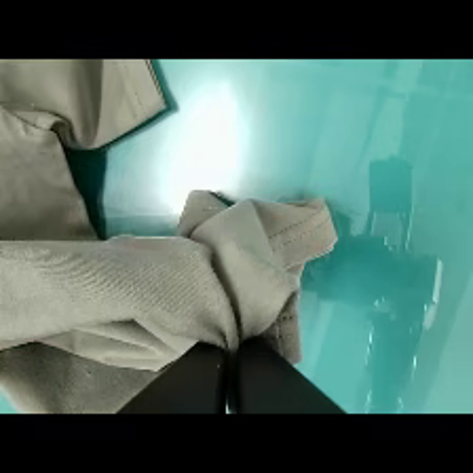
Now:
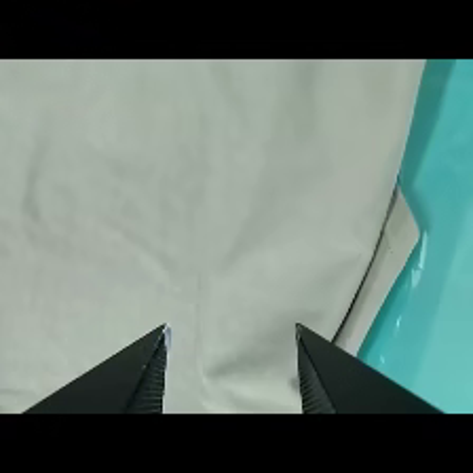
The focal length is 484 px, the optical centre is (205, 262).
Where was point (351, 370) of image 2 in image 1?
on the gripper
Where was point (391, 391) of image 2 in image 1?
on the gripper
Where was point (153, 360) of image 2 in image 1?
on the gripper
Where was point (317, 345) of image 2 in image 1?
on the gripper
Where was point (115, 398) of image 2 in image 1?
on the gripper
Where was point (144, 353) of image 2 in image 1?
on the gripper
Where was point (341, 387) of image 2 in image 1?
on the gripper
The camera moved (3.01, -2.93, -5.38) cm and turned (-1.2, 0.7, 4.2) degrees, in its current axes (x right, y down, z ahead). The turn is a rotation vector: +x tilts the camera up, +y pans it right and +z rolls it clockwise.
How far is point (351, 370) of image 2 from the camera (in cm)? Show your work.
Match in image 1: it moves with the camera, so can't triangulate
Depth by eye ≈ 12.8 cm
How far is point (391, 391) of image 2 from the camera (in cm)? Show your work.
Match in image 1: it moves with the camera, so can't triangulate
Depth by eye ≈ 11.6 cm
